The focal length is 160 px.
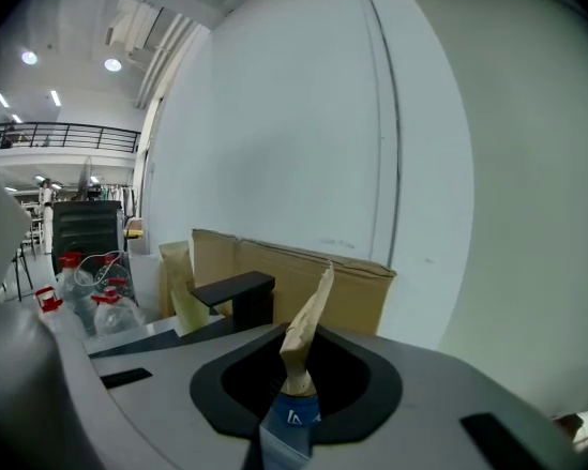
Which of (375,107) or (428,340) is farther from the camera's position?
(375,107)

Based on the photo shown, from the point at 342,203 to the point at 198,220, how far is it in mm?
479

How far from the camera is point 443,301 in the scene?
0.427ft

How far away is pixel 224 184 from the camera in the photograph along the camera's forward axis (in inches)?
16.16

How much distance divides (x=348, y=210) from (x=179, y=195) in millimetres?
725

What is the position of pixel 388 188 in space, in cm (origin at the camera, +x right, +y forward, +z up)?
(11.8, 18.2, 5.9)

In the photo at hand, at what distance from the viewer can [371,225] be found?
0.660 ft

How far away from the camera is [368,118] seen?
0.648ft

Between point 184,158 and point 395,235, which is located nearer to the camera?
point 395,235

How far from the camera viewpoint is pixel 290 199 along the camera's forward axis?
0.28 m

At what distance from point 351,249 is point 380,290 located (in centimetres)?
7.0

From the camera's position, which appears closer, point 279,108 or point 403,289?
point 403,289

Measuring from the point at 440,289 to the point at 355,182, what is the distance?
0.17 metres

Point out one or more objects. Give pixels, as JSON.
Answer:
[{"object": "toothbrush", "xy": [307, 318]}]

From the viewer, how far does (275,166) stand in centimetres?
30.4

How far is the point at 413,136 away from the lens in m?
0.15

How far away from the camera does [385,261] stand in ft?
0.59

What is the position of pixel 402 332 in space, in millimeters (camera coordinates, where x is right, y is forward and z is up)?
(132, 155, -119)
